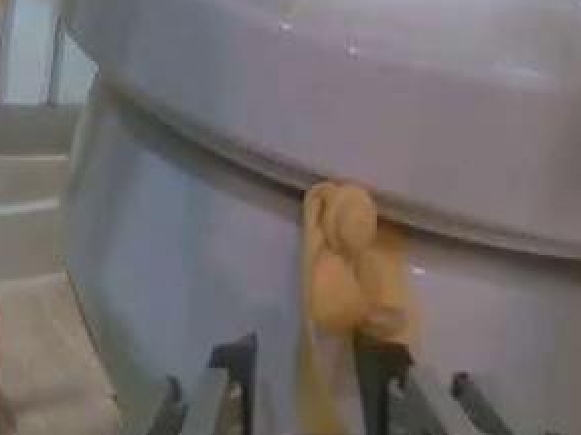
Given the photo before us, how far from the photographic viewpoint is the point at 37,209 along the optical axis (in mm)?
943

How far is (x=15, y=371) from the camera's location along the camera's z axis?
68.7 cm

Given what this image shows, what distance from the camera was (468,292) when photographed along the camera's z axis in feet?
0.769

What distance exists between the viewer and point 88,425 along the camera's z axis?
657mm

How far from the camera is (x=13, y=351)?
2.321 ft

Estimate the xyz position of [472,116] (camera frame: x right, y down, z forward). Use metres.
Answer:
(0.060, -0.025, 0.218)

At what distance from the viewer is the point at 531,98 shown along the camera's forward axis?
22.0cm

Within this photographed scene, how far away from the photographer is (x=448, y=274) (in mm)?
234

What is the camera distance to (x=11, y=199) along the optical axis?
0.937 meters

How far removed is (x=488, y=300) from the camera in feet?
0.775
